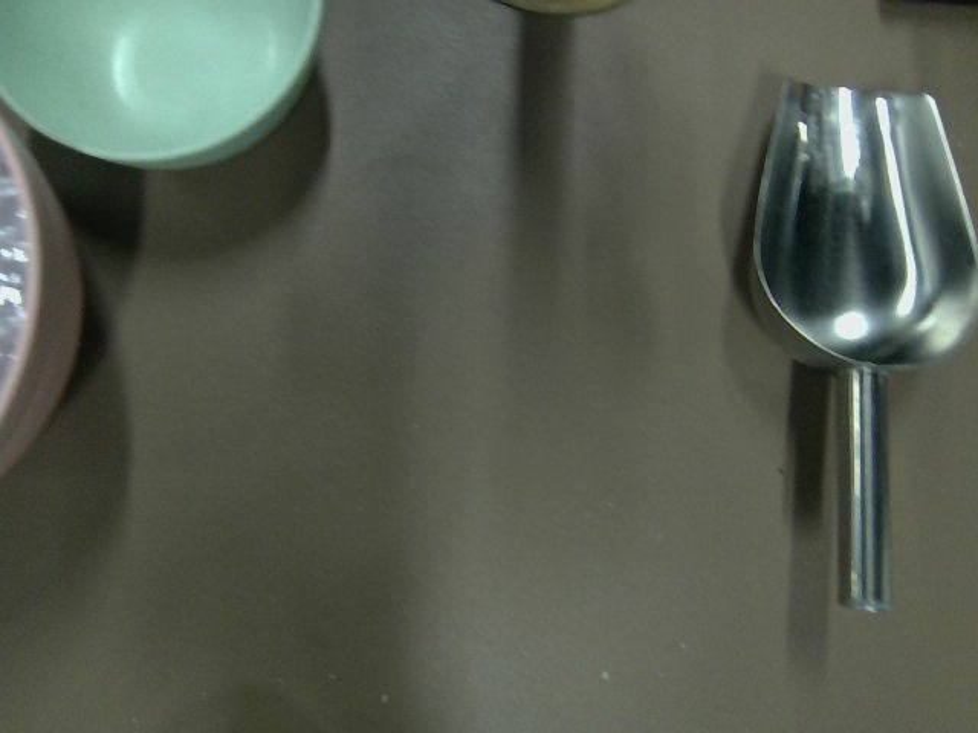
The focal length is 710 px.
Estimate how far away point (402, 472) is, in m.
0.317
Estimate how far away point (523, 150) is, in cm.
33.1
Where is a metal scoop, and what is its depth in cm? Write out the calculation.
Position in the image: (864, 235)
Edges: (865, 90), (865, 610)
Size in pixels = 610 - 90 = 520 px
Physical size ≈ 23.0 cm
Depth = focal length × physical size / size in pixels = 710 × 23.0 / 520 = 31.4 cm
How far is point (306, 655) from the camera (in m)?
0.308
